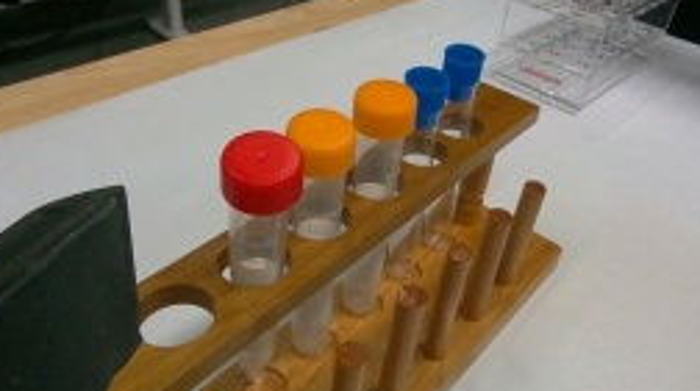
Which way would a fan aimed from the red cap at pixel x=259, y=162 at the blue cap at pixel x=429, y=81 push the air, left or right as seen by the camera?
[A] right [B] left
A
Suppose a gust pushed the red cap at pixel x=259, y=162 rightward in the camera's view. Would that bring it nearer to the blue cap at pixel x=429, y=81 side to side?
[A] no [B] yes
B
